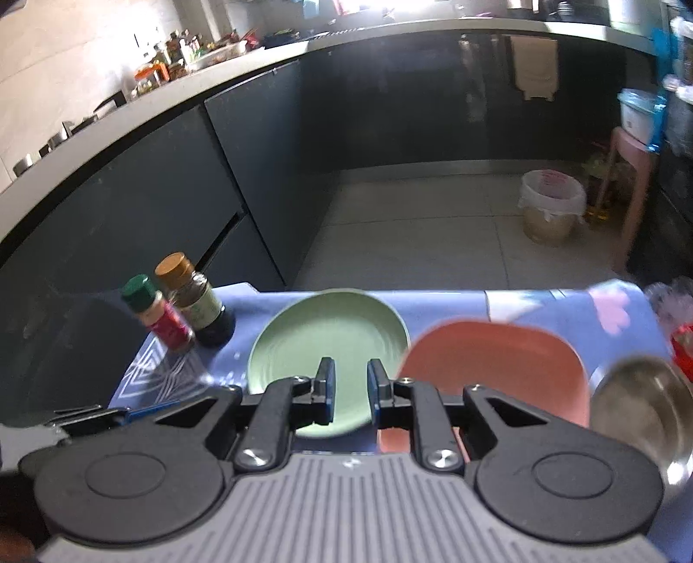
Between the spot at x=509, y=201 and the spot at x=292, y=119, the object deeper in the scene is the spot at x=509, y=201.
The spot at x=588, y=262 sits 35.4 inches from the camera.
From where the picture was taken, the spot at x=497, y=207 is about 47.8 inches away.
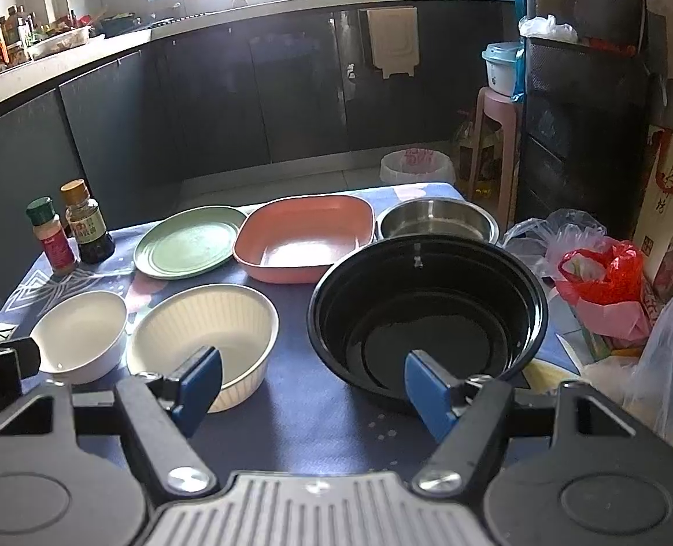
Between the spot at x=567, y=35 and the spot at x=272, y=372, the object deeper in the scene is the spot at x=567, y=35.
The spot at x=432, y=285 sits 14.4 inches from the camera.
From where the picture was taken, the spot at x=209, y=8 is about 68.4 inches away.
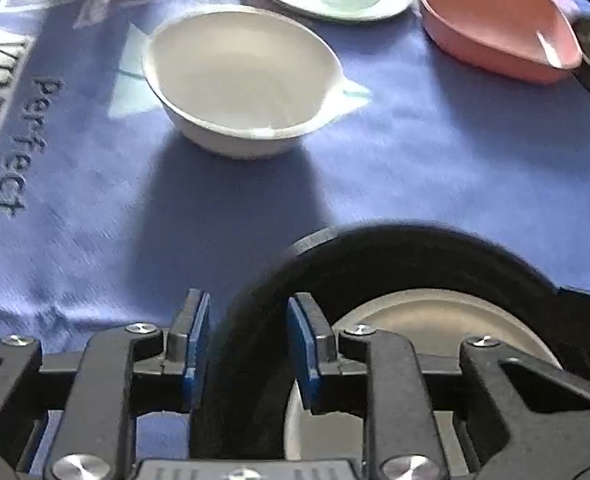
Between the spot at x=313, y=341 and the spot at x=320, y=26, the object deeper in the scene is the spot at x=320, y=26.
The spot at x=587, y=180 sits 13.7 inches from the camera.
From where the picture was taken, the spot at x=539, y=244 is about 12.1 inches away.
